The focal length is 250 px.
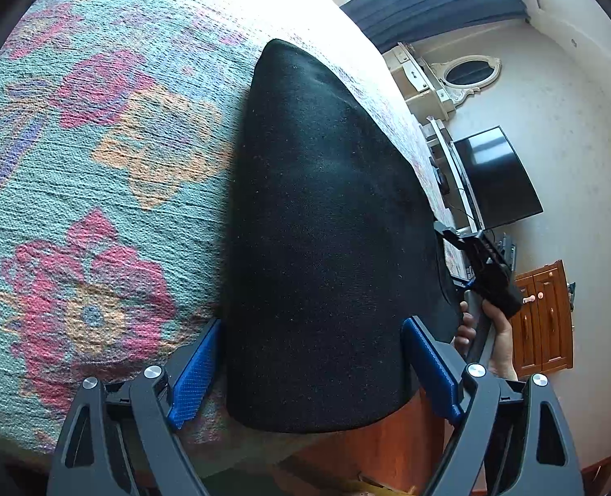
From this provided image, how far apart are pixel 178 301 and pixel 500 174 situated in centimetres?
204.3

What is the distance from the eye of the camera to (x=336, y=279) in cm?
11.6

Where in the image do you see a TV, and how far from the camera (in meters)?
(497, 175), 1.407 meters

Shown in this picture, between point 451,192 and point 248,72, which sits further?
point 451,192

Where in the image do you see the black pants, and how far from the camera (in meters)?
(325, 244), 0.118 meters

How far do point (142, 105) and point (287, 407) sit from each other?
6.20 inches

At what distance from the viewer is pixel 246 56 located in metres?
0.170

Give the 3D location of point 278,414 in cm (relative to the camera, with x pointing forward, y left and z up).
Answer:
(8.5, 1.1, -6.6)

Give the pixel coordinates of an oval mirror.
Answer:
[468, 72]

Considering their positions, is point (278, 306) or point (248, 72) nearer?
point (278, 306)

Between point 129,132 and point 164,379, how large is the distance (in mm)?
106

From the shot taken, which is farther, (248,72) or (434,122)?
(434,122)

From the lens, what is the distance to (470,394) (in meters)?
0.058

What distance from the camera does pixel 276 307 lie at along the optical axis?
0.335 ft

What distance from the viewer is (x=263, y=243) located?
10.9 cm

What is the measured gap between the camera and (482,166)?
1.515m

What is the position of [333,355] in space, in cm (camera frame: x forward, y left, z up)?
(10.4, -1.2, -4.7)

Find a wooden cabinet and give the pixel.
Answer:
(542, 314)

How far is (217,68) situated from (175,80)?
0.046m

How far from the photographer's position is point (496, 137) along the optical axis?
1452 mm

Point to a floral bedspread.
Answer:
[88, 183]

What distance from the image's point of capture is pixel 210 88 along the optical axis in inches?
5.30
